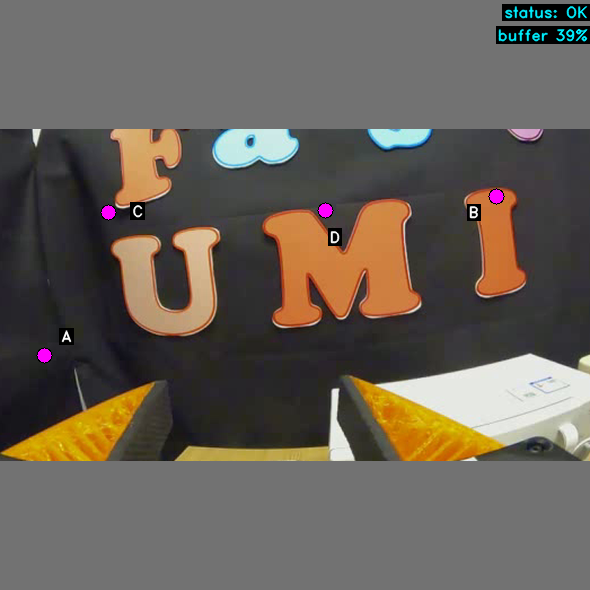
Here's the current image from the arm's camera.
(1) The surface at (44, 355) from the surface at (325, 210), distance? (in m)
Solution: around 0.871 m
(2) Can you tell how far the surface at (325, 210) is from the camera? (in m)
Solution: around 0.857 m
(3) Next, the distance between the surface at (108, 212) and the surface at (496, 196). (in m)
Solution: around 1.071 m
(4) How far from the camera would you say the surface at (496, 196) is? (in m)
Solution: around 0.812 m
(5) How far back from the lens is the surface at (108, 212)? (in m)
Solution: around 0.896 m
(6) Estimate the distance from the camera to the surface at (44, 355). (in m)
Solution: around 0.806 m
